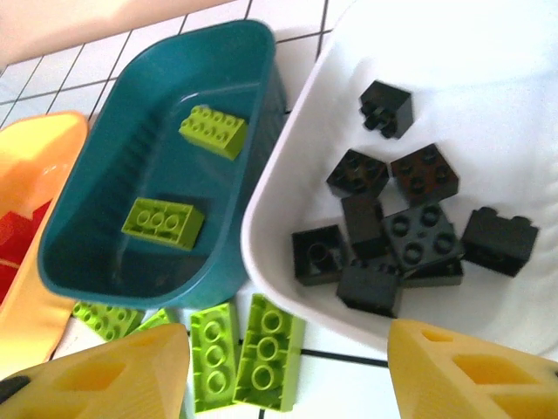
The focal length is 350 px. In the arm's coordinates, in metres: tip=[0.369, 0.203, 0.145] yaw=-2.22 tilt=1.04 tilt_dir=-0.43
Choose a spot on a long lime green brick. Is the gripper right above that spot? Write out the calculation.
Long lime green brick: at (270, 355)
Going straight down, the gripper lands at: (366, 380)
Offset right in the image ≈ -0.052 m
Offset up in the image ≈ 0.014 m
Image right, in the arm's axes = (cos(yaw), sin(yaw)) = (cos(-2.22), sin(-2.22)) = (-0.605, -0.797)
Image up, in the arm's axes = (-sin(yaw), cos(yaw)) = (0.797, -0.605)
Move = offset right × image right + offset up × image up = -0.052 × (-0.605, -0.797) + 0.014 × (0.797, -0.605) = (0.043, 0.033) m
New position = tip + move = (0.369, 0.203) + (0.043, 0.033) = (0.412, 0.236) m
Length of the move = √(0.043² + 0.033²) = 0.054 m
Lined up (within 0.02 m)? 0.054 ≥ 0.02, so no
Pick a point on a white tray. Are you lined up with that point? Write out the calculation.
White tray: at (475, 61)
Going straight down, the gripper lands at: (366, 380)
Offset right in the image ≈ 0.115 m
Offset up in the image ≈ 0.212 m
Image right, in the arm's axes = (cos(yaw), sin(yaw)) = (cos(-2.22), sin(-2.22)) = (-0.605, -0.797)
Image up, in the arm's axes = (-sin(yaw), cos(yaw)) = (0.797, -0.605)
Move = offset right × image right + offset up × image up = 0.115 × (-0.605, -0.797) + 0.212 × (0.797, -0.605) = (0.099, -0.220) m
New position = tip + move = (0.369, 0.203) + (0.099, -0.220) = (0.468, -0.017) m
Length of the move = √(0.099² + (-0.220)²) = 0.241 m
Lined up (within 0.02 m)? 0.241 ≥ 0.02, so no
